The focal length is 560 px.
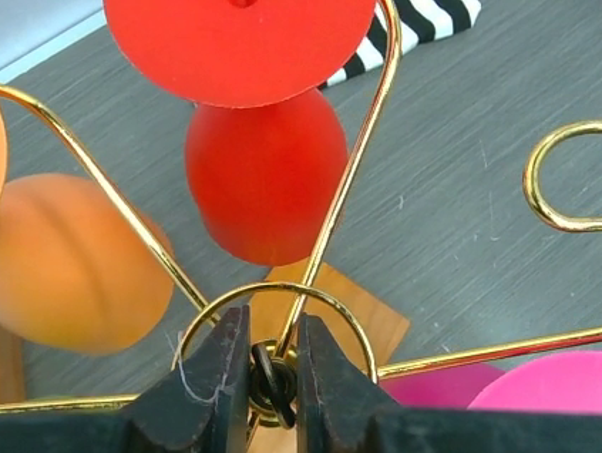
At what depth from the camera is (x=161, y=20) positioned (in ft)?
0.536

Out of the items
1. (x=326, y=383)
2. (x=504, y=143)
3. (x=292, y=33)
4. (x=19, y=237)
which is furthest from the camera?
(x=504, y=143)

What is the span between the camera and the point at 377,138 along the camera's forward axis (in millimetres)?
522

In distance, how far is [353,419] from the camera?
7.7 centimetres

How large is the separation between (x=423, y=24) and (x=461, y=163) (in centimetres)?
13.8

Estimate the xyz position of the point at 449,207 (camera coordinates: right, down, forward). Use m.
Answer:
(0.132, -0.017, 0.507)

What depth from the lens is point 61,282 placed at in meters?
0.218

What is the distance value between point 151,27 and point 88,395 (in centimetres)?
36.6

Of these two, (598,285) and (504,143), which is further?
(504,143)

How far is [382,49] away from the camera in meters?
0.536

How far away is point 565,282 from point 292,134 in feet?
1.202

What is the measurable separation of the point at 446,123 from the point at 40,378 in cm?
42.3

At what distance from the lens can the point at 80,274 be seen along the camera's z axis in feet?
0.728

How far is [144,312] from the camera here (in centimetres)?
25.7

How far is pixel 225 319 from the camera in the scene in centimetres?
13.0

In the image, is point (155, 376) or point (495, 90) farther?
point (495, 90)

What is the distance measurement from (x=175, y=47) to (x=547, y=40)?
50.3 centimetres

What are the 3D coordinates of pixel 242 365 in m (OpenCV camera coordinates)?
(-0.012, 0.029, 0.115)

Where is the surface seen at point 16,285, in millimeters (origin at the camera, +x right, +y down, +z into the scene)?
(-111, 23, 211)

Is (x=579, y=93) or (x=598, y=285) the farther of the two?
(x=579, y=93)

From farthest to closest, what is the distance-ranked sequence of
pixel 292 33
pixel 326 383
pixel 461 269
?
pixel 461 269
pixel 292 33
pixel 326 383

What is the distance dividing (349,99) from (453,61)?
0.358 ft

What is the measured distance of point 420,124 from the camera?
1.733 ft
